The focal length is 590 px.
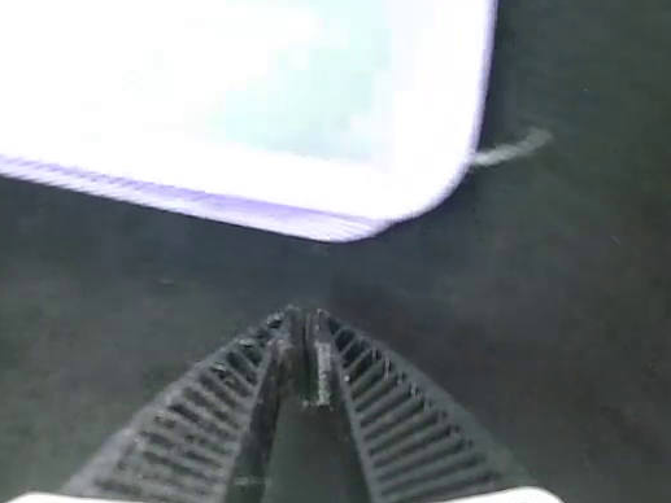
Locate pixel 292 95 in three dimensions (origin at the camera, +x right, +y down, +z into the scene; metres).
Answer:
(-0.011, -0.039, 0.149)

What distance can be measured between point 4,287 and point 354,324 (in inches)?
3.41

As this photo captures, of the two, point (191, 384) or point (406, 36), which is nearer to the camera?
point (191, 384)

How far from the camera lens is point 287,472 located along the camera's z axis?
0.146 metres

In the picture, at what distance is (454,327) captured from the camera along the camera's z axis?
0.499 feet

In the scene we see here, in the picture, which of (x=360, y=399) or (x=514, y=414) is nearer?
(x=360, y=399)

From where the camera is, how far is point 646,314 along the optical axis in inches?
6.10

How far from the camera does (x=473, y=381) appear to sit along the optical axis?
5.96 inches

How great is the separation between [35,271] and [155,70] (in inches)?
2.28

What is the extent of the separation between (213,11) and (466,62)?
65 millimetres

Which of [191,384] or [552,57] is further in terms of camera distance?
[552,57]

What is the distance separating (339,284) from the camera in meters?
0.151

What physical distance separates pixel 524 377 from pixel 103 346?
10.7 cm

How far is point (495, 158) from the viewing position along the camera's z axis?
6.07 inches

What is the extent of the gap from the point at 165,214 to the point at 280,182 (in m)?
0.036

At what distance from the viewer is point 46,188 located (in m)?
0.147

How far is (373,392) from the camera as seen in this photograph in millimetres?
108

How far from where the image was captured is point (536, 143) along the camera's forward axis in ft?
0.512

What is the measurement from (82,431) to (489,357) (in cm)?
10.3

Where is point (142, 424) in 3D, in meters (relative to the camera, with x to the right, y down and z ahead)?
(-0.032, 0.028, 0.097)

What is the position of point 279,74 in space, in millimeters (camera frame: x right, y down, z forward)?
(-14, -45, 149)
